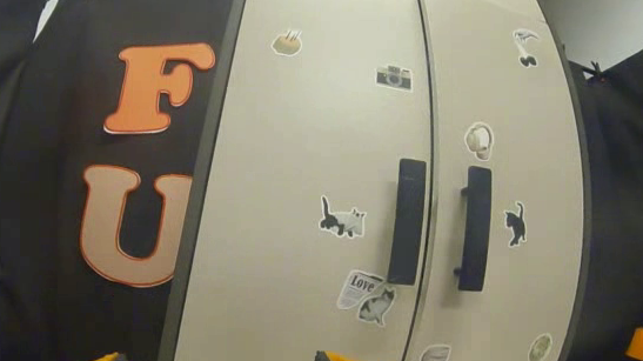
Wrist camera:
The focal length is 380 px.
lens-to-spot at pixel x=396, y=48 distance - 465 millimeters
3D dist the spot at pixel x=335, y=289 to the spot at pixel x=396, y=48 - 344 millimeters
depth to the spot at pixel x=373, y=48 - 462 millimeters
farther target (the spot at pixel x=335, y=289, the spot at pixel x=59, y=326) - The spot at pixel x=59, y=326
the spot at pixel x=147, y=240 range from camera - 836 millimeters
3D distance between the spot at pixel x=59, y=326 and the spot at pixel x=147, y=240 - 401 millimeters
the spot at pixel x=528, y=260 camera distance - 399 millimeters
spatial distance the spot at pixel x=528, y=260 to the spot at pixel x=373, y=48 - 354 millimeters
